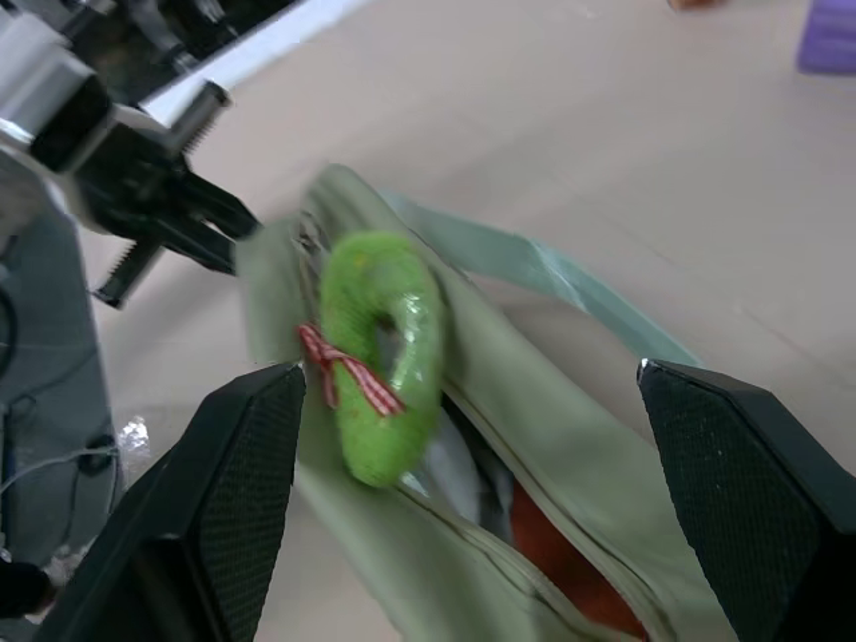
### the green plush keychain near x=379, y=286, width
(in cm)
approximately 3.8 centimeters

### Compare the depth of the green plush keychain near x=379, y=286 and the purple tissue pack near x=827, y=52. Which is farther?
the purple tissue pack

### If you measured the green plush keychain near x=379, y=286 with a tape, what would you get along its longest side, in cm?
approximately 8.5 centimeters

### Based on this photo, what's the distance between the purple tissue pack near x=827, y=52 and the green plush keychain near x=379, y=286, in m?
approximately 0.404 meters

